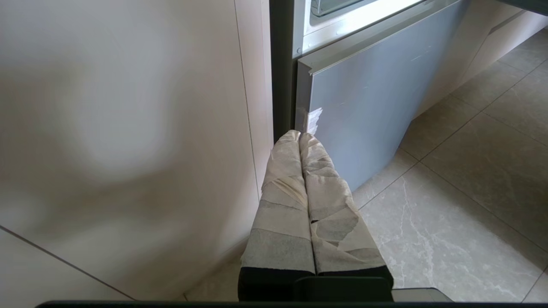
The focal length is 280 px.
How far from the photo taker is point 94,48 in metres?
0.35

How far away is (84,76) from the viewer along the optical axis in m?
0.36

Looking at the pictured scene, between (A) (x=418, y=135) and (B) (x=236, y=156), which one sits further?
(A) (x=418, y=135)

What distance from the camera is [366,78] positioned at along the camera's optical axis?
26.18 inches

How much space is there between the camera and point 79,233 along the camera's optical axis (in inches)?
20.63

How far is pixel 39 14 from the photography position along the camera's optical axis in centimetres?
29.5

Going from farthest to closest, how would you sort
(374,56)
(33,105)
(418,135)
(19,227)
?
1. (418,135)
2. (374,56)
3. (19,227)
4. (33,105)

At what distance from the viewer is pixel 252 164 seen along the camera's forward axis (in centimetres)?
75.0

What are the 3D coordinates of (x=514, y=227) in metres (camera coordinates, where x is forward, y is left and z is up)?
(1.165, -1.005, -0.297)

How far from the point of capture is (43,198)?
17.03 inches

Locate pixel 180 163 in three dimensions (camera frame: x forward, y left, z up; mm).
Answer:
(571, 192, -13)

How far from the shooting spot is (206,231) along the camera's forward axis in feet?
2.70

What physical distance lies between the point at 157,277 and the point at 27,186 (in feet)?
1.71

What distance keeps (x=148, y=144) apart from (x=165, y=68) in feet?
0.47

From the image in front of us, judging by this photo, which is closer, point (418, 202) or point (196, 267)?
point (196, 267)

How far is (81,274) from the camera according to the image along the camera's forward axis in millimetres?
600

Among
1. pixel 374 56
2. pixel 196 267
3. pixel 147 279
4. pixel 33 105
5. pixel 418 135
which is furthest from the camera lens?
pixel 418 135

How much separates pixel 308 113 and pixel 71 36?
0.42 m

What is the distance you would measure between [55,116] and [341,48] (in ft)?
1.68

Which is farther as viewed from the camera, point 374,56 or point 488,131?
point 488,131

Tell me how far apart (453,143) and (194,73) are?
143.6cm

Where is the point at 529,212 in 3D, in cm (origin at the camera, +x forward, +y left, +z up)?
(120.5, -110.3, -24.2)

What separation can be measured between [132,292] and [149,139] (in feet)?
1.79
